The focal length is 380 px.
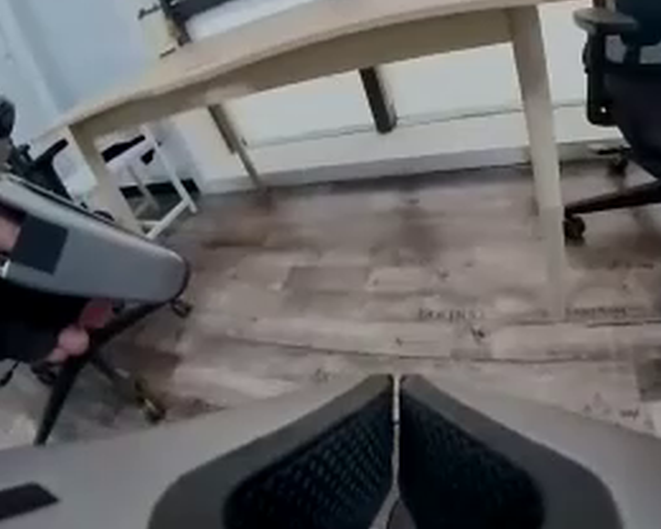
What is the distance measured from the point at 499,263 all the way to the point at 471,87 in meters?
0.854

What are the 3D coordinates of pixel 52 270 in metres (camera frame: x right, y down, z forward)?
(-0.102, 0.005, 0.130)

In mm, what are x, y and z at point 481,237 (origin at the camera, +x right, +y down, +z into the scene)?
(445, -71, 1076)

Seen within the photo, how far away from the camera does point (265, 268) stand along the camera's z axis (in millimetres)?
1351

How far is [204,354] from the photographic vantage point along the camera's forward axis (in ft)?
3.803

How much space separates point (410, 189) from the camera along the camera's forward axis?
1.376 metres

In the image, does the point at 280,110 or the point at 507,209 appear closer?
the point at 507,209

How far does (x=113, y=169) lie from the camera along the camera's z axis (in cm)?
151.9

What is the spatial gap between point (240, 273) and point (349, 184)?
22.07 inches

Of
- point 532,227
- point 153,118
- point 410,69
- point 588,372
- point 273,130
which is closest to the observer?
point 588,372

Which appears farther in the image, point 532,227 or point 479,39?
point 532,227

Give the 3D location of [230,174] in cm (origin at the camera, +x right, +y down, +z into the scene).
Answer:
(-50.1, -43.2, 185.8)

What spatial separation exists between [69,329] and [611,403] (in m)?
0.844

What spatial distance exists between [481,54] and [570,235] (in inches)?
33.31

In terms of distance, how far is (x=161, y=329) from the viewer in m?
1.310

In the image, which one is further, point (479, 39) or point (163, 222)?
point (163, 222)

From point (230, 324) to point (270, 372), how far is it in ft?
0.851

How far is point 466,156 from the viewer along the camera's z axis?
130.6cm

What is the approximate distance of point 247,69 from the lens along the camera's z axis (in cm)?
62.0

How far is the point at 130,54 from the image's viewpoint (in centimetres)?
152.9

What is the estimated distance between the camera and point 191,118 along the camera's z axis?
1.845m

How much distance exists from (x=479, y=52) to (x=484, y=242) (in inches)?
32.21

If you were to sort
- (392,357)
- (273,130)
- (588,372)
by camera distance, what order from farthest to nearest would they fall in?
(273,130), (392,357), (588,372)
